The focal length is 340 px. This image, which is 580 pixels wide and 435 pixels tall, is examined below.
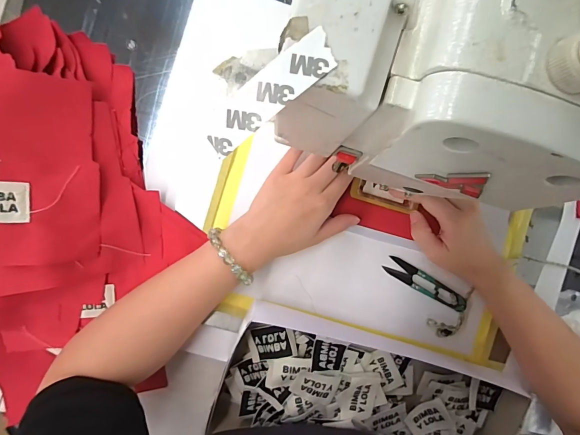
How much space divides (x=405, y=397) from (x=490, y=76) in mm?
374

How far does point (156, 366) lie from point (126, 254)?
113mm

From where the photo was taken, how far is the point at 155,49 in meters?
0.36

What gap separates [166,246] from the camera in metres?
0.36

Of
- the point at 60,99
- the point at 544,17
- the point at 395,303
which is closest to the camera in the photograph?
the point at 544,17

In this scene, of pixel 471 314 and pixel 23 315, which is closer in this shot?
pixel 23 315

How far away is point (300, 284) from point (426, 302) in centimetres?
14.6

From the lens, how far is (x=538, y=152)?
121 millimetres

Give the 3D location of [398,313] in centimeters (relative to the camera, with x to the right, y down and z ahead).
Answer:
(12.5, 11.0, 37.6)

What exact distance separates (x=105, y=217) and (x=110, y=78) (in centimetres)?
14.0

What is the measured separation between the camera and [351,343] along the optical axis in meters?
0.34

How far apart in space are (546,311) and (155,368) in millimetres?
401

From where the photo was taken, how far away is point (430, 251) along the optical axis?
0.34 m

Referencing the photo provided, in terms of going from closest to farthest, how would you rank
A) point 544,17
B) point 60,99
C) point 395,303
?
point 544,17, point 60,99, point 395,303

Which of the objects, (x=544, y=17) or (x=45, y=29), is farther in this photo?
(x=45, y=29)

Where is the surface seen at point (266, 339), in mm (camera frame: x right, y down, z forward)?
(-23, 127, 348)

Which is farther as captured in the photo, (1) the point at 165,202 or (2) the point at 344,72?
(1) the point at 165,202

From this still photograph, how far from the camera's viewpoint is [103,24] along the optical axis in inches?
13.91

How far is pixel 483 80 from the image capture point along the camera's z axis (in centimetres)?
11.6

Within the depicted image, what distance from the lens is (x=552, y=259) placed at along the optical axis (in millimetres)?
390

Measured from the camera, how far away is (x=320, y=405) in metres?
0.35

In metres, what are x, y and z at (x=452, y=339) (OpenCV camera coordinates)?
(0.190, 0.142, 0.382)
